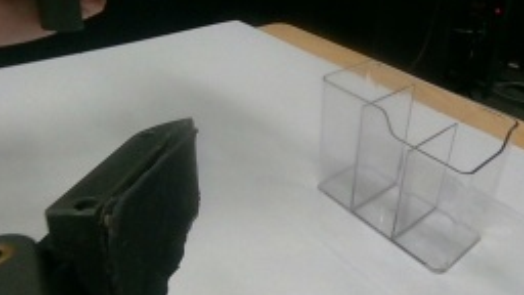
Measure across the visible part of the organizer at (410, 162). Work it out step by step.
Real size ≈ 13.7 cm
Opposite edges: (322, 131), (496, 204)
Apparent size = √((496 - 322)² + (204 - 131)²) = 189 px
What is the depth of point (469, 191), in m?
0.270
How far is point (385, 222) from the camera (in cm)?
32.6
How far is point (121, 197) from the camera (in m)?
0.067
